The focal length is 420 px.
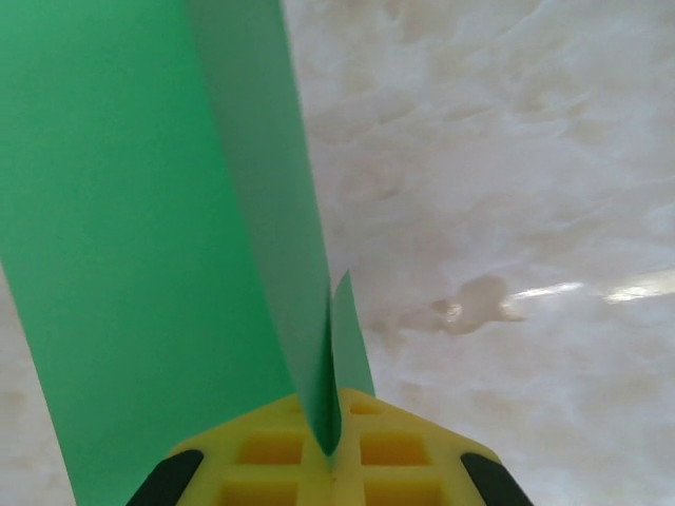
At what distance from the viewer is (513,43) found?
0.22 metres

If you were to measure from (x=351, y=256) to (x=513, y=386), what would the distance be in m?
0.11

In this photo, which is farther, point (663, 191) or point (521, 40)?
point (521, 40)

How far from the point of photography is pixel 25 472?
305mm

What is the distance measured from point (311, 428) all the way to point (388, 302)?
16.7 cm

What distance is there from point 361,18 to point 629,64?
0.15 m

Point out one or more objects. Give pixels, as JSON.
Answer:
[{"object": "green paper", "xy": [138, 242]}]

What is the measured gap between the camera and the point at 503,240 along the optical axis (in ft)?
0.71

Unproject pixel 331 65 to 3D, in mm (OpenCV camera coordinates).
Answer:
(1, -118, 255)

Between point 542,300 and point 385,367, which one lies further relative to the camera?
point 385,367

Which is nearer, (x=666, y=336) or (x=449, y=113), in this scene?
(x=666, y=336)

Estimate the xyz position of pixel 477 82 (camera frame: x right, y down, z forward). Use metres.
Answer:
(0.081, -0.096, 0.227)

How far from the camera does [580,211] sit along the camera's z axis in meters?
0.21

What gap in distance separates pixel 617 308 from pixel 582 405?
0.05 m

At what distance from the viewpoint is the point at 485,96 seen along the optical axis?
0.23 meters

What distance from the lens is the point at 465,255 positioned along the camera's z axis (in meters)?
0.22

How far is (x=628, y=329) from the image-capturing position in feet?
0.64

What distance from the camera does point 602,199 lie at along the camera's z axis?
203 millimetres
